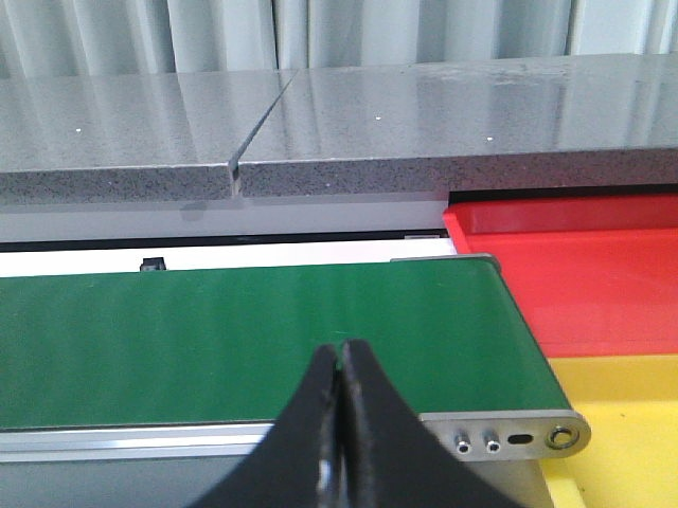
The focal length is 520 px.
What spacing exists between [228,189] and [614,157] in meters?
0.379

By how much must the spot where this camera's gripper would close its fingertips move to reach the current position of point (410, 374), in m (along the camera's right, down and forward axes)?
(0.036, 0.038, 0.159)

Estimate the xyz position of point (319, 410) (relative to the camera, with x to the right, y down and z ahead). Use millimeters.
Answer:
(-3, 27, 84)

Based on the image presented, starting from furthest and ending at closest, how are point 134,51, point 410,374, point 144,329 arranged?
point 134,51, point 144,329, point 410,374

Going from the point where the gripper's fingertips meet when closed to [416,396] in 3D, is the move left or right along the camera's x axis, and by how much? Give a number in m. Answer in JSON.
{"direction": "right", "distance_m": 0.037}

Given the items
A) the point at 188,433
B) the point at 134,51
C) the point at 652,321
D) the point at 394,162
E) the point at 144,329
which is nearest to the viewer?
the point at 188,433

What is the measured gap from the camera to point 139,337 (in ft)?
1.037

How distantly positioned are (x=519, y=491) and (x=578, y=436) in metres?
0.047

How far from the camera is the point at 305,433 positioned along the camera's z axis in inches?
3.06

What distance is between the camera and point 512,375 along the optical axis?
0.272 meters

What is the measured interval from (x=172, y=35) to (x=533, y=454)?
3.439ft

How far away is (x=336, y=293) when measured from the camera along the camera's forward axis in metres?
0.347

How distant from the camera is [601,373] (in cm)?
33.5

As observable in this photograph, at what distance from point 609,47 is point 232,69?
74.9cm

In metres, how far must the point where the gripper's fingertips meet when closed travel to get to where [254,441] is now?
0.155

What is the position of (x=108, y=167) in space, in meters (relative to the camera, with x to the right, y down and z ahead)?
(-0.228, -0.074, 0.526)

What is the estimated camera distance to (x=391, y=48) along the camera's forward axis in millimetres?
1069

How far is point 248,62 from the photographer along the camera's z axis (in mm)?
1064

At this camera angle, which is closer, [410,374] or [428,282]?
[410,374]

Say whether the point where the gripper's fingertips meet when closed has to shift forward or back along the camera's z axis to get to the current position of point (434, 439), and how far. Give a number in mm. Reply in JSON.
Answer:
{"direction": "back", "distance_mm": 41}

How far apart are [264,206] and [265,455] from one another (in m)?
0.489

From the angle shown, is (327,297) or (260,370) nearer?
(260,370)

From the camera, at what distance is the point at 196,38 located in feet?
3.510

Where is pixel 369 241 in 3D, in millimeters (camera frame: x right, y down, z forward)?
(36, 0, 564)

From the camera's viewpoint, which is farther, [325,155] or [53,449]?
[325,155]

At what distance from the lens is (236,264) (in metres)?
0.536

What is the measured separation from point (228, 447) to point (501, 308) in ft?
0.590
